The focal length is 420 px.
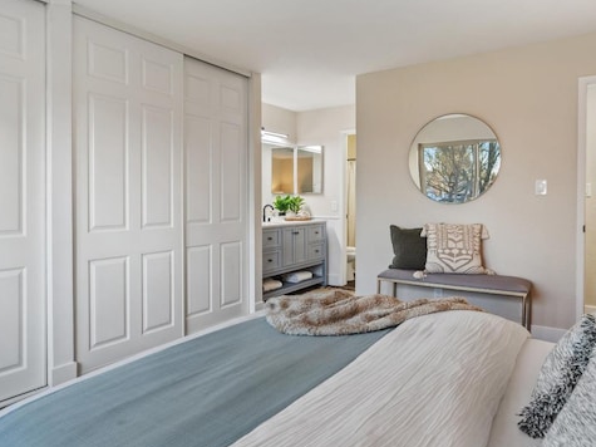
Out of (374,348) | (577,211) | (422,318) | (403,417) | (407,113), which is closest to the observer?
(403,417)

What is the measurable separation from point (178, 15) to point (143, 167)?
1068 millimetres

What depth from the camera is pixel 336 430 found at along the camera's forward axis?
92 cm

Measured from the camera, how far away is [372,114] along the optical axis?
4061mm

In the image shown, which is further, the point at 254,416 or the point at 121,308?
the point at 121,308

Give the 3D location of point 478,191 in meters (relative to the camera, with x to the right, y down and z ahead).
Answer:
(1.54, -0.27, 3.57)

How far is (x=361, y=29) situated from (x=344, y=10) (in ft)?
1.10

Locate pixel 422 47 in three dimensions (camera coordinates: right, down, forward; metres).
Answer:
(1.00, -1.41, 3.36)

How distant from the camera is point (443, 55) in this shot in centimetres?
356

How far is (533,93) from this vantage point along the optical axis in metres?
3.32

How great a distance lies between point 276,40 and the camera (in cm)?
325

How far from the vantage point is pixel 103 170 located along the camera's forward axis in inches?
112

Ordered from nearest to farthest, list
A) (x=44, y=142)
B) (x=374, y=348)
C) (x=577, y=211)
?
(x=374, y=348) < (x=44, y=142) < (x=577, y=211)

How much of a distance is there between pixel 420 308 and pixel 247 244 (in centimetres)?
246

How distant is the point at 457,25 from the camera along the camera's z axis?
2.95 m

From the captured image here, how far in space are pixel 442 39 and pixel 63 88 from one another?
8.76 ft

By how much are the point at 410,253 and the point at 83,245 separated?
8.34 feet

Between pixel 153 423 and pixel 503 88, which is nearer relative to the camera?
pixel 153 423

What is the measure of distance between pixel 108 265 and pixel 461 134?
9.83ft

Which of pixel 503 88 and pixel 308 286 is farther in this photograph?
pixel 308 286

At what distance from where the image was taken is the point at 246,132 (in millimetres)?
4039

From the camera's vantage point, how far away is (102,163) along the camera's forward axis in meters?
2.85

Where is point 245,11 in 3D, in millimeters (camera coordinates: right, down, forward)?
(-345, -1388, 2770)
